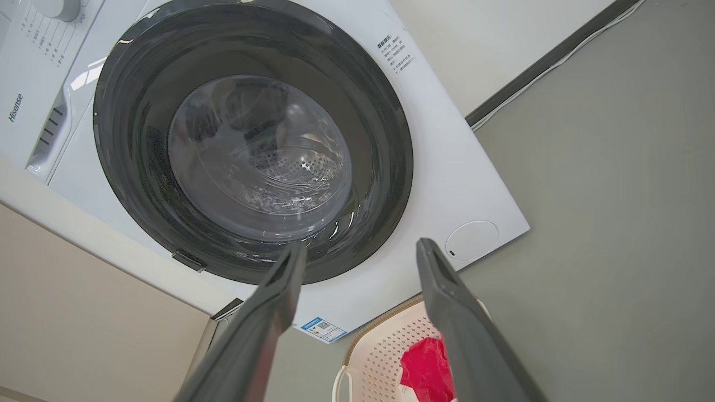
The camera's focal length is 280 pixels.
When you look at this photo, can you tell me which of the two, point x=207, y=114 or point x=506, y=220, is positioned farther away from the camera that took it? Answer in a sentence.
Between point x=207, y=114 and point x=506, y=220, the object deeper in the scene is point x=506, y=220.
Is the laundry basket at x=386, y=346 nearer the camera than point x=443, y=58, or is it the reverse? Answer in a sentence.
Of the laundry basket at x=386, y=346 and point x=443, y=58, the camera is closer to the laundry basket at x=386, y=346.
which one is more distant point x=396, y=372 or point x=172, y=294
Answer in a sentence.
Between point x=396, y=372 and point x=172, y=294, the one lying at greater depth is point x=172, y=294.
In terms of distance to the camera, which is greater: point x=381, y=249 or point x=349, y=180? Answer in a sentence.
Of the two, point x=381, y=249 and point x=349, y=180, the farther is point x=381, y=249.
